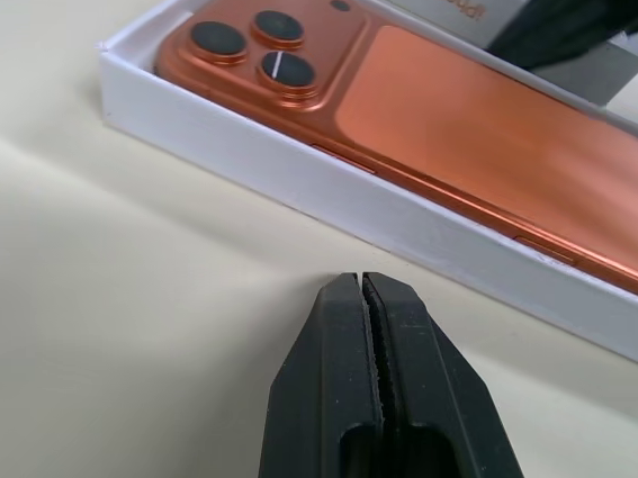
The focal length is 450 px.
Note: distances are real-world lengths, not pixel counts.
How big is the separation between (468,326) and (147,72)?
0.099m

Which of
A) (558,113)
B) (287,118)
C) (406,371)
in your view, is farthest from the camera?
(558,113)

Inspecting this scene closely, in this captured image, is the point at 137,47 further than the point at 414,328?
Yes

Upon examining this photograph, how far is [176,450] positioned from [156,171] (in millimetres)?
65

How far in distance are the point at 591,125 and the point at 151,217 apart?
0.142 metres

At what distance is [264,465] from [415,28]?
0.145 m

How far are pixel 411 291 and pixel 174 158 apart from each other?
0.227 feet

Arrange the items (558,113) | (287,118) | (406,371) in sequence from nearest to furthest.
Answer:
(406,371), (287,118), (558,113)

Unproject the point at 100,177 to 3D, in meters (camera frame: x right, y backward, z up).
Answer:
(-0.052, -0.105, 0.015)

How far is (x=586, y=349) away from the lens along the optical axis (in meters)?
0.115

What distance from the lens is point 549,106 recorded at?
0.147m

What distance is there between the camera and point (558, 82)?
0.606ft

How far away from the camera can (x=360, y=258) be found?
0.111 m

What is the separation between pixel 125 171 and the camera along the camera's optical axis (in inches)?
4.23

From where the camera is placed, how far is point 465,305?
111 millimetres

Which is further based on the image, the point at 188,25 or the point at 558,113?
the point at 558,113

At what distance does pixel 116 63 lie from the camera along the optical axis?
0.320 ft

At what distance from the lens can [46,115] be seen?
0.109 metres

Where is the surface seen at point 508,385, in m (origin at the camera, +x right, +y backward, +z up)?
(0.044, -0.102, -0.034)

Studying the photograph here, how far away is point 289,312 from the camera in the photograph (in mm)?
98

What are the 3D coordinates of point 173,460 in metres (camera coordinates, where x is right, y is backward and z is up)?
(-0.025, -0.076, -0.039)

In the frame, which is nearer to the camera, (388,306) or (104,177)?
(388,306)
